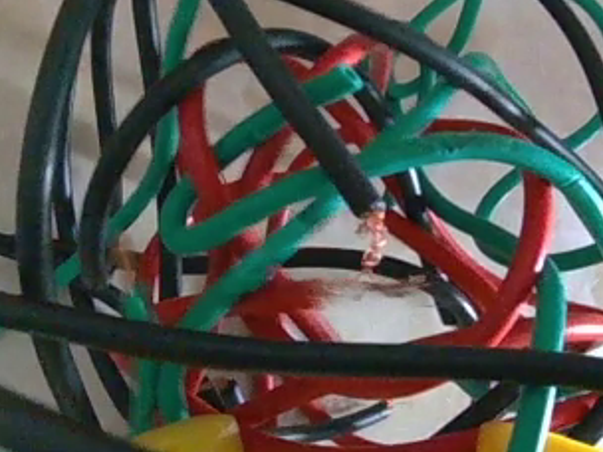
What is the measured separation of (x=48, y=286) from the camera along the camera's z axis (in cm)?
8.9

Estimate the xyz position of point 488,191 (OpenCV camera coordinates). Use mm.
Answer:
(39, -7, 162)

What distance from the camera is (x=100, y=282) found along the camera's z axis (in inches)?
4.05

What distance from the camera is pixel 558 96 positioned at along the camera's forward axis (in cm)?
18.7

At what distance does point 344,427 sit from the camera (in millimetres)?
135

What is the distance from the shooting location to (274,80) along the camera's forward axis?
0.081 m

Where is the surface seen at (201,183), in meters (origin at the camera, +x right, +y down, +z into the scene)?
(-0.012, -0.005, 0.093)

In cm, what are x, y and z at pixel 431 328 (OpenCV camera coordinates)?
(2.6, 2.1, 15.9)

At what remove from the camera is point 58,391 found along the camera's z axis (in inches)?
4.15

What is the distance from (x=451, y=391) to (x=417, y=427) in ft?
0.035

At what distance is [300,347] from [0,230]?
2.76 inches

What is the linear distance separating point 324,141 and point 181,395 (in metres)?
0.044

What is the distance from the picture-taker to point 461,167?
170mm

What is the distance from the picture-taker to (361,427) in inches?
5.48

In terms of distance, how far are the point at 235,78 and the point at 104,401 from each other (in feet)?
0.207

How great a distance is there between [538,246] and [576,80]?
11.0cm

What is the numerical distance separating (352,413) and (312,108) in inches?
2.82

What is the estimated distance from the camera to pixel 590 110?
0.627ft
